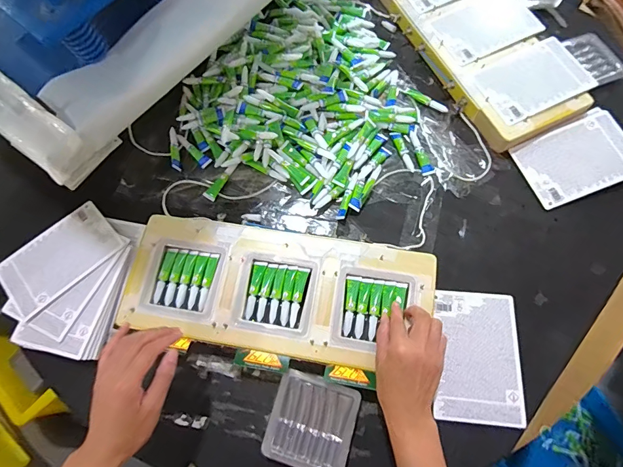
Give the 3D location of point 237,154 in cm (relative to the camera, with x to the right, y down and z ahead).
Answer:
(-12.4, -13.2, 61.5)

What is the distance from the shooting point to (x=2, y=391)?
2.423ft

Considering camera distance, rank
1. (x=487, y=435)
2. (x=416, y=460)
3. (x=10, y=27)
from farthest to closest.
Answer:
(x=10, y=27)
(x=487, y=435)
(x=416, y=460)

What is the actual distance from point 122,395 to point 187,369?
0.160 m

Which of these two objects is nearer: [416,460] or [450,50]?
[416,460]

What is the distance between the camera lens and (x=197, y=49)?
53.0cm

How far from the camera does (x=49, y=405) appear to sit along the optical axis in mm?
692

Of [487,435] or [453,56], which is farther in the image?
[453,56]

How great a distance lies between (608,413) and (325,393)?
3.698 feet

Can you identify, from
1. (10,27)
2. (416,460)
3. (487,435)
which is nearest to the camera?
(416,460)

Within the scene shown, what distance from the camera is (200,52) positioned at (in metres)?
0.535

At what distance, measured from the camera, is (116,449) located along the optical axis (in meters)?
0.363

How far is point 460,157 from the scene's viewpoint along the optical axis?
609 millimetres

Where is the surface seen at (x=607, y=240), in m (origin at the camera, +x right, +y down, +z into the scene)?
(0.436, 0.010, 0.551)

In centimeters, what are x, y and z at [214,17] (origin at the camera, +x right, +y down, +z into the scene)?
(-13.8, -30.8, 52.3)

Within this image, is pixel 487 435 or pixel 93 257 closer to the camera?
pixel 487 435

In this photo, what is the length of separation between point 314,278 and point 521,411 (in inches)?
12.39

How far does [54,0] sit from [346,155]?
42.8cm

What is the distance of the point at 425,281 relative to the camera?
510 mm

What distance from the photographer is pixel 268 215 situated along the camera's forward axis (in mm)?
596

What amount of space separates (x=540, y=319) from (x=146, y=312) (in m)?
0.552

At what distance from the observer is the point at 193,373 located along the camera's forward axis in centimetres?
51.9

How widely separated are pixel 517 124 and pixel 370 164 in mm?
237
